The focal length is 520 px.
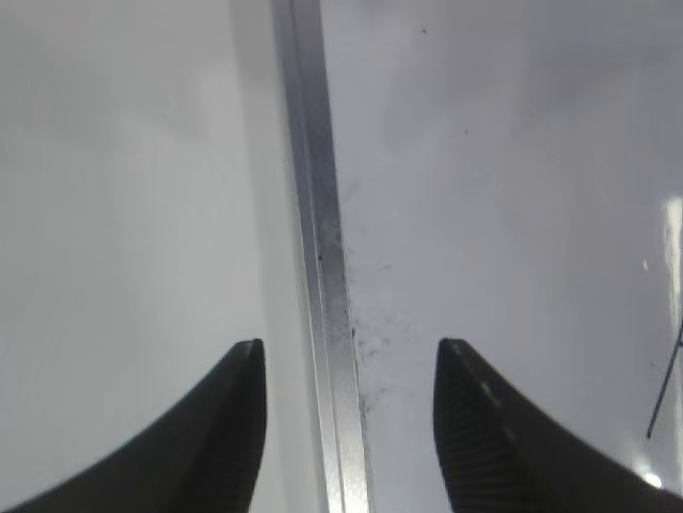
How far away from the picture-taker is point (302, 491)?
220 mm

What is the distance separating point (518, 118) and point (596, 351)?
107mm

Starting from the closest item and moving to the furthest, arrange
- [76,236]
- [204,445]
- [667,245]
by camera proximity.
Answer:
[204,445], [76,236], [667,245]

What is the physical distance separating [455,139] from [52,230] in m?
0.160

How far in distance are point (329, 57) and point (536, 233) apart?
4.42 inches

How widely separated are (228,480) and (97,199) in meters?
0.146

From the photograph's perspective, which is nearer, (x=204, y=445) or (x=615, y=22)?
(x=204, y=445)

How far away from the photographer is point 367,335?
21.5 centimetres

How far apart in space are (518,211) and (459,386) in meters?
0.140

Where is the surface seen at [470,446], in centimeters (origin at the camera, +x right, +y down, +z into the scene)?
(2.3, 3.6, 9.3)

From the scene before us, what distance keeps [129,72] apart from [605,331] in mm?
223

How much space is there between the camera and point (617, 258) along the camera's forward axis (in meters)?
0.230

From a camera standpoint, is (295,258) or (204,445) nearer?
(204,445)

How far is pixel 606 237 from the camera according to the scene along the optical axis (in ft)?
0.749

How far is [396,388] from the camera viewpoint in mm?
218

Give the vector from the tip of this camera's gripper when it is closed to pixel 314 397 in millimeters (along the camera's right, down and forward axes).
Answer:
(-14, 29, 95)

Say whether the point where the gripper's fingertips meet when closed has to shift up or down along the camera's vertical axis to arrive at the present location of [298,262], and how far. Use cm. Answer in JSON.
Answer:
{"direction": "up", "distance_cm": 2.6}

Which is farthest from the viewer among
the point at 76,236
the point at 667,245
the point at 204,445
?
the point at 667,245

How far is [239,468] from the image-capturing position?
0.095 m

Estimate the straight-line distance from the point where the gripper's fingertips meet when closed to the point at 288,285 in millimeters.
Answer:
97

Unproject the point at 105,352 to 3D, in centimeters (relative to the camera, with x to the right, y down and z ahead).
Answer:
(-9.2, 4.4, 20.5)

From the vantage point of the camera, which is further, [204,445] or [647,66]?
[647,66]

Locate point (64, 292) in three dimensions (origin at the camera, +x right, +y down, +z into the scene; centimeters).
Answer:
(-10.5, 2.0, 20.1)

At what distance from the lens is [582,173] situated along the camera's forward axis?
0.736 feet

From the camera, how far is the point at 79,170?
19.8 centimetres

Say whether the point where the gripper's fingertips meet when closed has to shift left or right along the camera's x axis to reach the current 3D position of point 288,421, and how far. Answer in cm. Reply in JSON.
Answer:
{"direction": "left", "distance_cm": 2.5}

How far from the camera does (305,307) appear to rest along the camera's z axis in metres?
0.212
